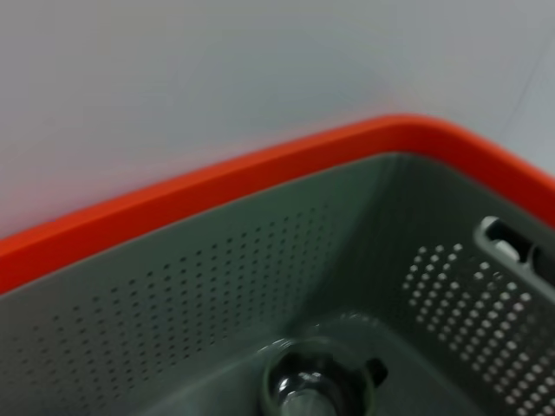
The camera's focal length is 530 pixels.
Relative to the camera, point (399, 317) is deeper than point (200, 29) by 19.0 centimeters.
From the lens, point (413, 315) is about 40.1 centimeters away.
From the lens, point (349, 295) is about 42.0 centimeters away.
The distance separating point (349, 295) and point (481, 129) is roughly 16.3 centimeters.
The photo places point (250, 191) at a depth of 28.4 centimeters.
